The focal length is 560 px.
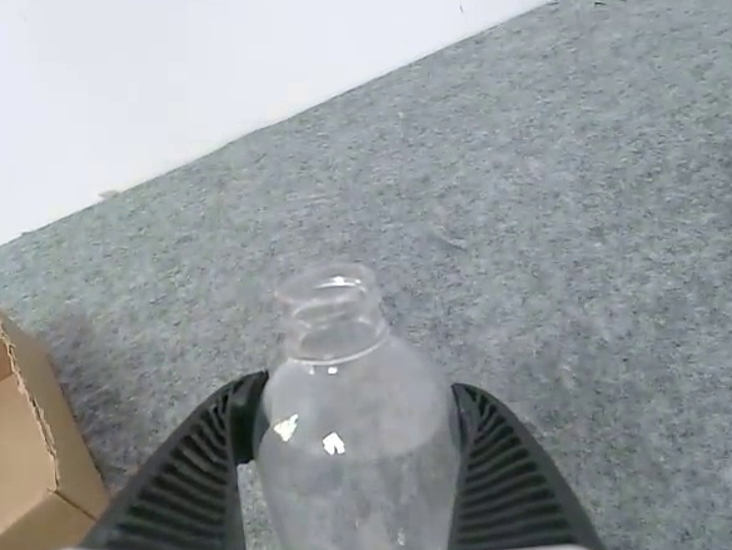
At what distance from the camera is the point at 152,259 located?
38.7 centimetres

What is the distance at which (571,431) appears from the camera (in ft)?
0.784

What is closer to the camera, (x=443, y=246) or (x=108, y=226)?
(x=443, y=246)

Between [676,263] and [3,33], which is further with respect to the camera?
[3,33]

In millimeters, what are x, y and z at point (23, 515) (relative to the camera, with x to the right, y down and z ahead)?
(-136, 95, 225)

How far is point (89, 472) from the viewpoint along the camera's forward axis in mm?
269

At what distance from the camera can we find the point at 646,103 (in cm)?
37.2

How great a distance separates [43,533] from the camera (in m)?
0.235

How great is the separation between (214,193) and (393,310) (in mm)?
189

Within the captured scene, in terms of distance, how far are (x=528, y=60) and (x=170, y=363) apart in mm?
344

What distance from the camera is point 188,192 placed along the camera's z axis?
0.432 metres

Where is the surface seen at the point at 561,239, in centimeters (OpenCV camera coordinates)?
(10.8, -1.9, 31.2)

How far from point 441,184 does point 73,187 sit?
28.6cm

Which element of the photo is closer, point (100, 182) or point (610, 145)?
point (610, 145)

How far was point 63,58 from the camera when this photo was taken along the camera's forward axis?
394mm

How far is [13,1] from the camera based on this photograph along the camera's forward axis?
36.4cm

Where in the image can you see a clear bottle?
[329,315]

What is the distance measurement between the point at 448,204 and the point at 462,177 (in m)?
0.027
